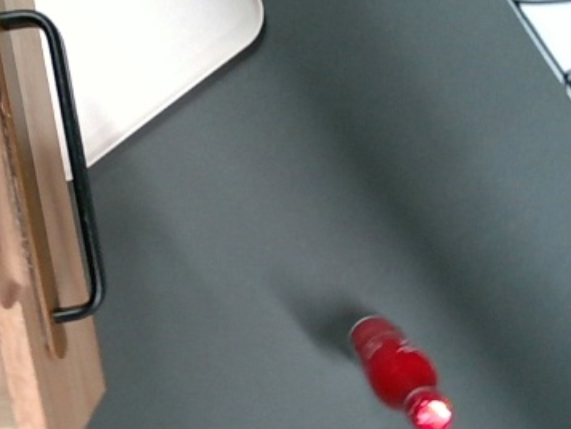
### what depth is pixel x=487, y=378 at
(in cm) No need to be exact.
63

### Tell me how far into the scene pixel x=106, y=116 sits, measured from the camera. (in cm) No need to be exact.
57

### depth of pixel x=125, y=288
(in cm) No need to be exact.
59

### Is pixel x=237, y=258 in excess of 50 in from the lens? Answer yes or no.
no

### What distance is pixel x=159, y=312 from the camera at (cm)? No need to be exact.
59

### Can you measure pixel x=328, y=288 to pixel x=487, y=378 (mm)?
182

